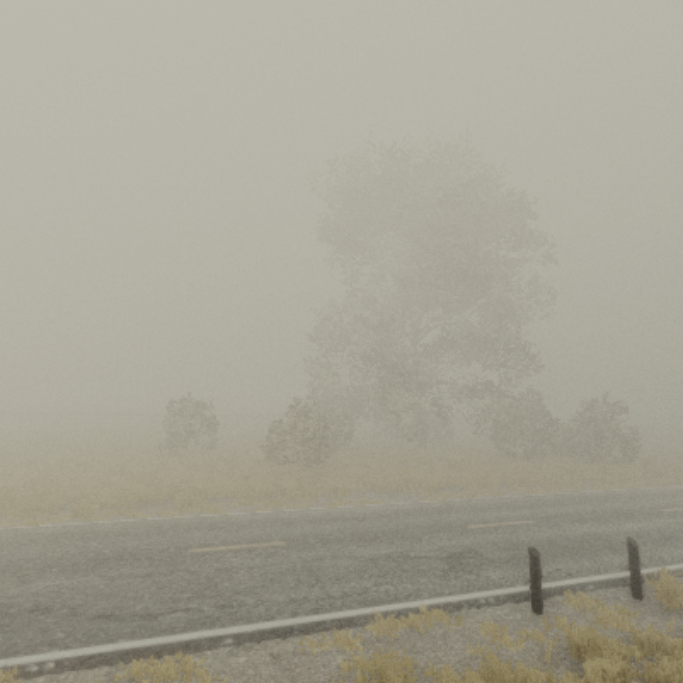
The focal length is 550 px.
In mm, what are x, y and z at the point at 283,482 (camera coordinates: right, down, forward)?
(-2230, 5065, 20462)

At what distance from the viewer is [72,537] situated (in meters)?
12.7

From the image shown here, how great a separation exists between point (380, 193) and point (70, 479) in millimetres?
22880

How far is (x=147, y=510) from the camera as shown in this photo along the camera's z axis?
16.7 m

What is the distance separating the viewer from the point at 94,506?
1559 centimetres

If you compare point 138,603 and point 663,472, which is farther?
point 663,472

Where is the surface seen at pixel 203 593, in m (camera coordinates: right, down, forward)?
(-2.47, 4.36, 9.90)

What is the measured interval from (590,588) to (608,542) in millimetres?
3320

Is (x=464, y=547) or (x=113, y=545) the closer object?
(x=113, y=545)

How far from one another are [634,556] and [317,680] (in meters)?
7.07

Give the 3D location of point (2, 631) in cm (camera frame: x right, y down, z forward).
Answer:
(-500, 421, 808)

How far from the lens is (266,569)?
11222mm

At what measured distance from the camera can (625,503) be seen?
19746 millimetres

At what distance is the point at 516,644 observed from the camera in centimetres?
925

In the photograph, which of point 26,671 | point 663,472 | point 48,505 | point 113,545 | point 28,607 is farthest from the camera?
point 663,472

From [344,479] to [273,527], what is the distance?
24.3ft

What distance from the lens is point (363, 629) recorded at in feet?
30.9

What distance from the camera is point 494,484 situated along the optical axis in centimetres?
2278

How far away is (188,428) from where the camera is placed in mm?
28945

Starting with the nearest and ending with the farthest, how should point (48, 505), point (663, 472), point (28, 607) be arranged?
point (28, 607) < point (48, 505) < point (663, 472)

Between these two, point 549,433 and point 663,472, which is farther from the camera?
point 549,433

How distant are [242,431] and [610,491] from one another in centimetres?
2637
